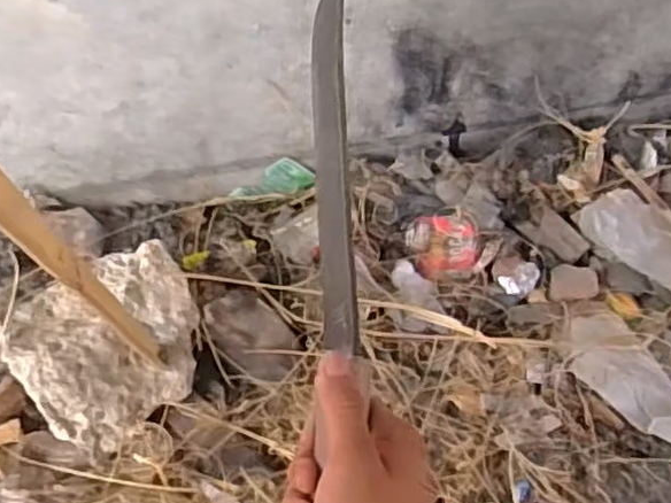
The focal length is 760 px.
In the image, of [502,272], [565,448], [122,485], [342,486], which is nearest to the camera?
[342,486]

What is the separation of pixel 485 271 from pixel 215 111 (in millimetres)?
418

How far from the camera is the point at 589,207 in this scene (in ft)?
3.43

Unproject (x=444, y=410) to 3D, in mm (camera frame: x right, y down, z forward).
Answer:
(132, 194, 923)

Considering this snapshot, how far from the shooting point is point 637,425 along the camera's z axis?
0.89 meters

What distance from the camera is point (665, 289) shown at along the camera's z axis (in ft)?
3.32

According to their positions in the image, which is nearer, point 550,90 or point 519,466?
point 519,466

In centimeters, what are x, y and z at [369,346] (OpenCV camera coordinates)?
(4.2, 11.9, 95.0)

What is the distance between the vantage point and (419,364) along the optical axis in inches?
37.21

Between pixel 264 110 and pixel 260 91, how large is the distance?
1.36 inches

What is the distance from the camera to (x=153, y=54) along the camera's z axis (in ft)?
2.85

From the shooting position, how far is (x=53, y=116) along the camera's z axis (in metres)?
0.90

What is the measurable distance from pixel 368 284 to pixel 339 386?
0.57 metres

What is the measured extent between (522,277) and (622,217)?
0.483 ft

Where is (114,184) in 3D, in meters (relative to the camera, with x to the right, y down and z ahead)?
(-0.300, -0.091, 1.024)

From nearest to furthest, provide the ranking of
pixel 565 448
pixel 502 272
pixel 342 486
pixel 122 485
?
pixel 342 486 < pixel 122 485 < pixel 565 448 < pixel 502 272

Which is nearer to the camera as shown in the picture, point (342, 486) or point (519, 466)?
point (342, 486)

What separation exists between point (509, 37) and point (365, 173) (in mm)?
251

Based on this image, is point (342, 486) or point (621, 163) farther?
point (621, 163)

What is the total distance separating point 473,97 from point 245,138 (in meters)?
0.31

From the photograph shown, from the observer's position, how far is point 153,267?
0.89 m

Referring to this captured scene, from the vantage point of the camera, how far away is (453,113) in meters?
1.05

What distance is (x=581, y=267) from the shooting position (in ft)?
3.38
